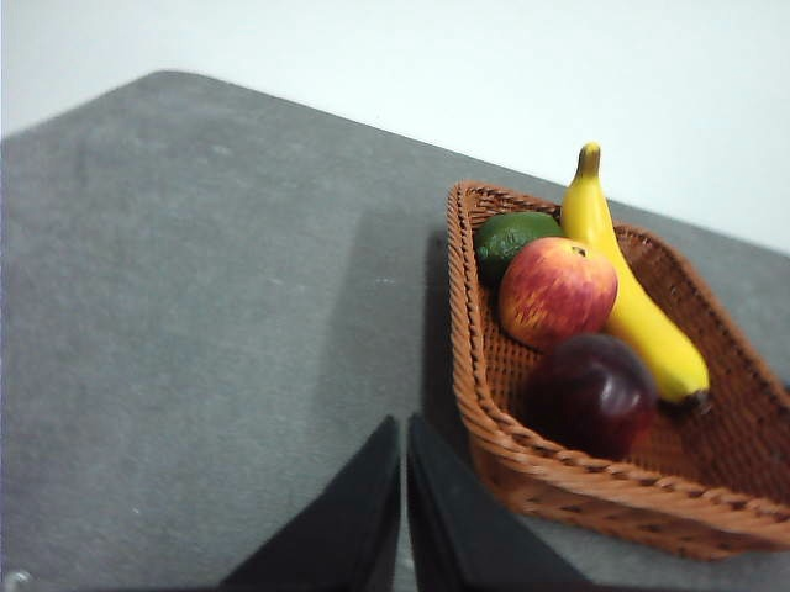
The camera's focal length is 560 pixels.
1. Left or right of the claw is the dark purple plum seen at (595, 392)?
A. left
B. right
B
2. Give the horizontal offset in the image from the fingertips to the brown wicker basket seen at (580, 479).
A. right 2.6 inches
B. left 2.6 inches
A
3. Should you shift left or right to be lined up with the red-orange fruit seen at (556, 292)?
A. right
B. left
A
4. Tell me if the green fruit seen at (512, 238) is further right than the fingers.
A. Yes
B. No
A
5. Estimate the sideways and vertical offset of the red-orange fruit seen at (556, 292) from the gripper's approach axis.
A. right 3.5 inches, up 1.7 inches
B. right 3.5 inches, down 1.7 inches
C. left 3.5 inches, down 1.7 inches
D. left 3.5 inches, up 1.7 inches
B
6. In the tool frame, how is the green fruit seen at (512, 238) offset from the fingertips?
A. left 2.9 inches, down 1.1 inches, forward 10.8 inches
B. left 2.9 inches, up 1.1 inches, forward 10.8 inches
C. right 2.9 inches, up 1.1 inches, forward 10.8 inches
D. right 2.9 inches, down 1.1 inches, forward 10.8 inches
D
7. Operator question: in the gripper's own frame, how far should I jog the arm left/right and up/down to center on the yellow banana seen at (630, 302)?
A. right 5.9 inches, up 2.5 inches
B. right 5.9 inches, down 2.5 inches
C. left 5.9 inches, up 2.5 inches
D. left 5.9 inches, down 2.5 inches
B
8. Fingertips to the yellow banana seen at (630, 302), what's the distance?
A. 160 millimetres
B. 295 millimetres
B
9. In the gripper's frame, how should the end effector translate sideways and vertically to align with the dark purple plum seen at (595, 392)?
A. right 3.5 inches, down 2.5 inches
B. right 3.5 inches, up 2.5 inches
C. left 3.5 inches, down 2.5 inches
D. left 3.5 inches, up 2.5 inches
A
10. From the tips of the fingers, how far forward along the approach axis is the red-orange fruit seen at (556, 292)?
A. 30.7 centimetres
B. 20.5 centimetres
B
